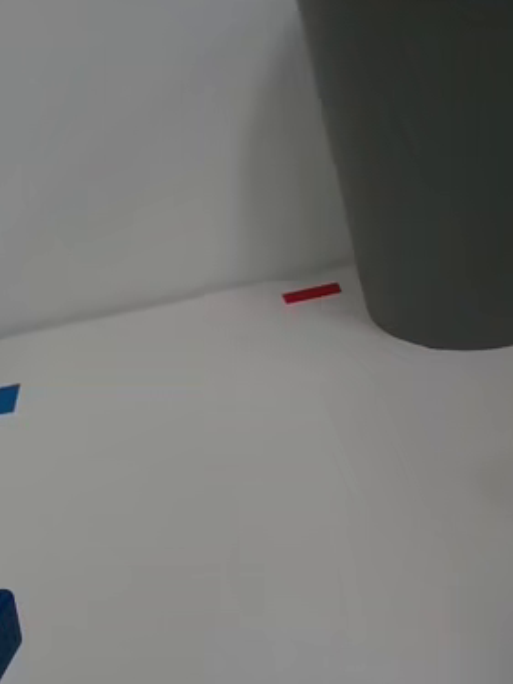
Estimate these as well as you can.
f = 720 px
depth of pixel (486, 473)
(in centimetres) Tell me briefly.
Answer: About 37.3cm.
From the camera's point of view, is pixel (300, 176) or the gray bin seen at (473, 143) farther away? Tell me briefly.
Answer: Pixel (300, 176) lies farther out.
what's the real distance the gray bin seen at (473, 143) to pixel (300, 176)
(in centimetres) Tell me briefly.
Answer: approx 20.1cm
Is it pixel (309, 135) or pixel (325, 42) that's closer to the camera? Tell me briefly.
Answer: That's pixel (325, 42).
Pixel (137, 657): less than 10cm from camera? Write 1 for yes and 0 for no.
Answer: 0
